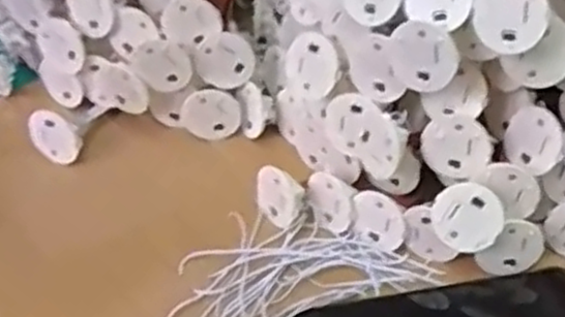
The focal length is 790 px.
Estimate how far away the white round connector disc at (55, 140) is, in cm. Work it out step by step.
Edge pixels: (28, 119), (79, 155)
Real span ≈ 4.2 cm
Span in the image = sqrt((79 - 28)^2 + (155 - 119)^2) = 62 px
Depth = focal length * real span / span in the image = 790 * 4.2 / 62 = 53.5 cm
